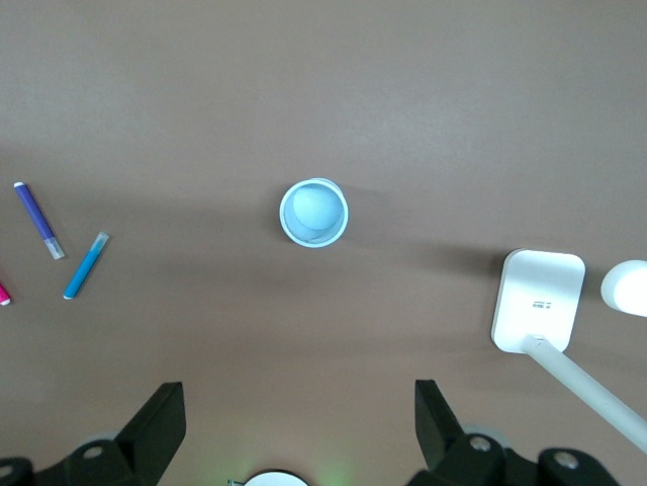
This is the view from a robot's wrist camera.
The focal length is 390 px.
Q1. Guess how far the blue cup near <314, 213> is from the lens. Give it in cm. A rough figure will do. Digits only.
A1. 60

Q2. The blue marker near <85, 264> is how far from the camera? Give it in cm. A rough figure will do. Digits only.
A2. 63

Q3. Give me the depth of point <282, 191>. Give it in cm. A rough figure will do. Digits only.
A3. 61

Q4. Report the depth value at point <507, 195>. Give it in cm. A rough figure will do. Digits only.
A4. 59

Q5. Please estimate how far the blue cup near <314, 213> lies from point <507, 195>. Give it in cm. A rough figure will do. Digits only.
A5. 29

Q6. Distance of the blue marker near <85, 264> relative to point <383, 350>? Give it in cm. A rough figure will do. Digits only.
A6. 51

